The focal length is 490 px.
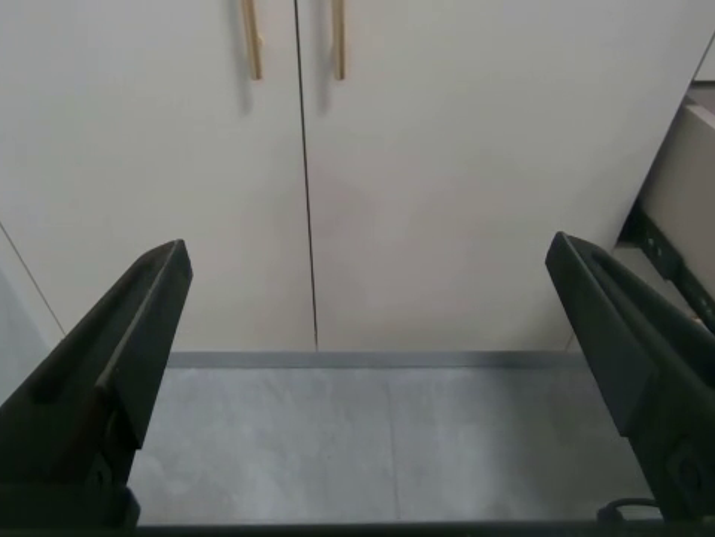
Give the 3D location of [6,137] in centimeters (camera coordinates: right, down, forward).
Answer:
(-39.7, -14.8, 51.2)

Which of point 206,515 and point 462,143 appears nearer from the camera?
point 462,143

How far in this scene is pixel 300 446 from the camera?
2.474 feet

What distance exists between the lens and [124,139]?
0.521m

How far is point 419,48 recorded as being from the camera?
47.3cm

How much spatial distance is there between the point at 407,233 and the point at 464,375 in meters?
0.358

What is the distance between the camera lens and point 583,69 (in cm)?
49.2

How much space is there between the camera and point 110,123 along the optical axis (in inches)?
20.00

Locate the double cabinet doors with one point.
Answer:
(456, 164)

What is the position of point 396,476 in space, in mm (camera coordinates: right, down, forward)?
(60, 320, 723)

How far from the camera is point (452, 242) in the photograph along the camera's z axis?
2.069 feet

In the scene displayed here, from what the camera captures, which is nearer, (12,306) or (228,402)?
(12,306)

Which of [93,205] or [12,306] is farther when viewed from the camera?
[12,306]

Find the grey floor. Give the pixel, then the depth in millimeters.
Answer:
(353, 439), 766 millimeters

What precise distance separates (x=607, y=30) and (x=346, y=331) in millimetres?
499

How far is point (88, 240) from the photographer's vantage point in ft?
1.988

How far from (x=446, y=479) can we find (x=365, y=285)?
0.324 meters

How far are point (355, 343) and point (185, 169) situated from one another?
0.371m

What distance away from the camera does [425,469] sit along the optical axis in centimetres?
73.3
